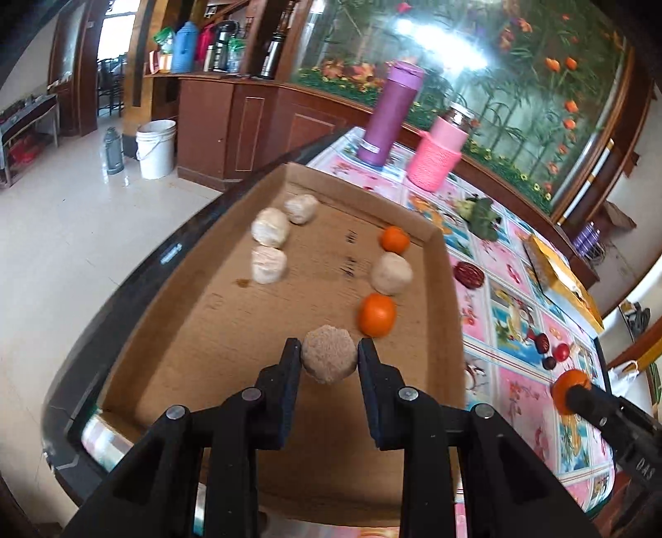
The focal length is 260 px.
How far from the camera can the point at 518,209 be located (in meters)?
1.13

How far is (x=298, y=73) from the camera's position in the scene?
1049 mm

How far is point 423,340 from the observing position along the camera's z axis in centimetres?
21.4

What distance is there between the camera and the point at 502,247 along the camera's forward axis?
42.4 cm

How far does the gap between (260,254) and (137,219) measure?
1434 mm

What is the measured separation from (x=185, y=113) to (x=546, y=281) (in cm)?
180.3

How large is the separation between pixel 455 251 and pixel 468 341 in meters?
0.15

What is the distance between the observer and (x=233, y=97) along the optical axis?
1021mm

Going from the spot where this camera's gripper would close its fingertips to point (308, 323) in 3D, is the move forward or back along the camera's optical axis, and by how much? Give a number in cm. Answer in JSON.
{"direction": "forward", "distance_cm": 5.9}

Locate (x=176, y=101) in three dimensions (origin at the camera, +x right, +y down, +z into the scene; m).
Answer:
(-1.169, -1.350, 1.321)

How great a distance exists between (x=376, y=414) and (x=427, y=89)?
1443mm

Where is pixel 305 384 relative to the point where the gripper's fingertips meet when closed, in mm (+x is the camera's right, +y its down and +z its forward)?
(-16, 36, 28)

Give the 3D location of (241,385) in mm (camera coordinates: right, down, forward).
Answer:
(-56, 68, 145)

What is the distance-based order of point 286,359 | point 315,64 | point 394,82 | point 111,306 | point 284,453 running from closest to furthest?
point 286,359 → point 284,453 → point 111,306 → point 394,82 → point 315,64

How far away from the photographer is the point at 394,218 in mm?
292

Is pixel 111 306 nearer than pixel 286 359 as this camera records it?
No

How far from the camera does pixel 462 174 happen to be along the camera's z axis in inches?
44.83

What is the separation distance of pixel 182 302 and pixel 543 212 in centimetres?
174.8

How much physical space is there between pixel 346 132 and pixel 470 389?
1.867ft

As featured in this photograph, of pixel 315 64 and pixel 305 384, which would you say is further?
pixel 315 64

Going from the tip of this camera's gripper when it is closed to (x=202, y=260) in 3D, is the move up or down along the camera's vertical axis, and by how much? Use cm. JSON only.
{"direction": "up", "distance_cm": 4.8}

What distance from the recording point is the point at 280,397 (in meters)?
0.08

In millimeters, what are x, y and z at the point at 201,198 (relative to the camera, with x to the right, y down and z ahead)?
(-790, -494, 1373)

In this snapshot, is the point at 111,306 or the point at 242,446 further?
the point at 111,306

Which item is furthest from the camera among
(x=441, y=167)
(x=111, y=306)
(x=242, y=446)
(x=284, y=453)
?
(x=441, y=167)

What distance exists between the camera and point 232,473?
1.79 inches

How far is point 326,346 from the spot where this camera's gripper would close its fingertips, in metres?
0.01
